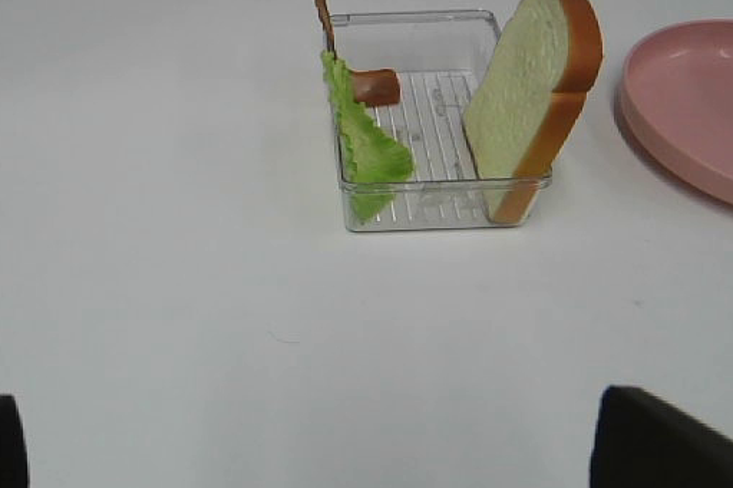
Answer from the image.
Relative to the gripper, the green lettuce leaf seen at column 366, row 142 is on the right.
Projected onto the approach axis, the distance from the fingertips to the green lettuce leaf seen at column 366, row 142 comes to 39.6 cm.
